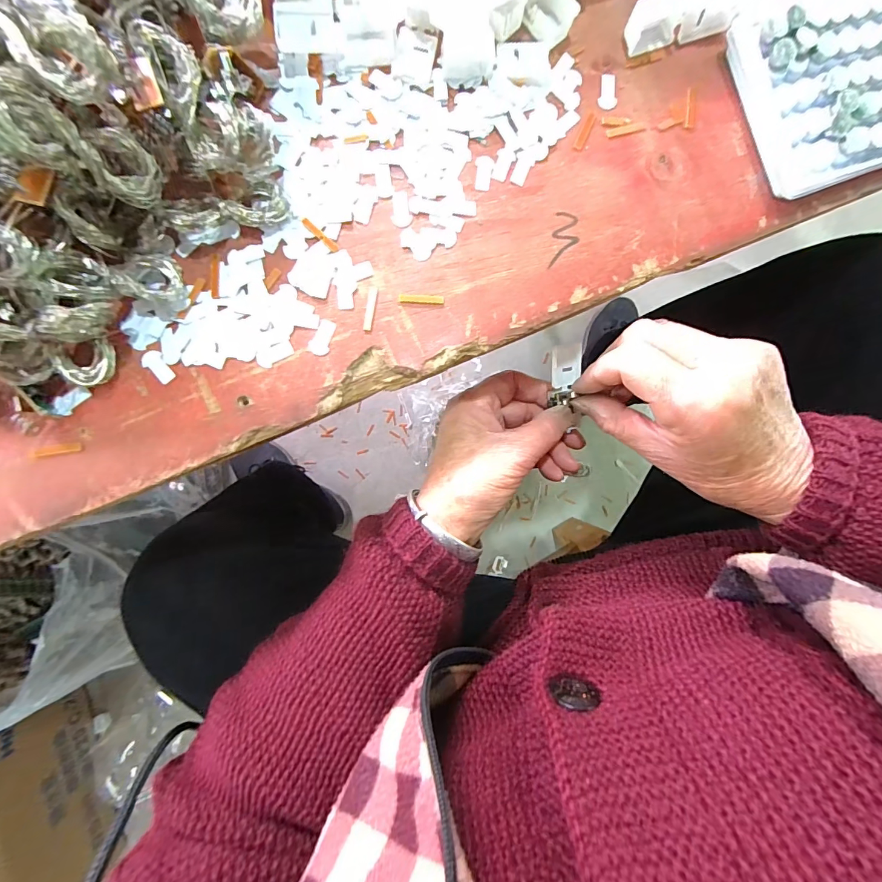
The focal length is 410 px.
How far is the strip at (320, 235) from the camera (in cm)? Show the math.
Opposite edges: (302, 218), (338, 251)
Physical size ≈ 2.4 cm
Size in pixels = √((338 - 302)² + (251 - 218)²) = 49 px
Distance = focal length × physical size / size in pixels = 410 × 2.4 / 49 = 20.1 cm
